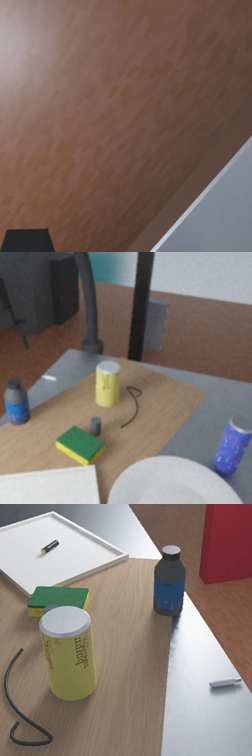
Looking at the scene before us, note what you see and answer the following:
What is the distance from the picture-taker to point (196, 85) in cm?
103.4

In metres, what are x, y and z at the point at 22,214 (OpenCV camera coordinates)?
(-0.304, 0.260, 1.206)

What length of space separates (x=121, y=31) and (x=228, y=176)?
750mm

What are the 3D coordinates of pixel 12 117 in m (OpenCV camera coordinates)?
(-0.289, -0.021, 1.045)

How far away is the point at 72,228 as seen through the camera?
124.9 cm

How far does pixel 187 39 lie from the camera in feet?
3.185

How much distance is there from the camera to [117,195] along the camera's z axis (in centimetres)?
119.8

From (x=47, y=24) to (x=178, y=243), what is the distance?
0.758 m

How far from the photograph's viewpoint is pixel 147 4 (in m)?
0.923

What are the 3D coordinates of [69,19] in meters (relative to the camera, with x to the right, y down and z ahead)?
(-0.129, -0.245, 0.930)

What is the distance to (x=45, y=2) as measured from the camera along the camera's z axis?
2.977 feet

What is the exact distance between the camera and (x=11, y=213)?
3.938ft

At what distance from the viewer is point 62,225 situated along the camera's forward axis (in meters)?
1.239

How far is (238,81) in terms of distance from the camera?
103.7 centimetres
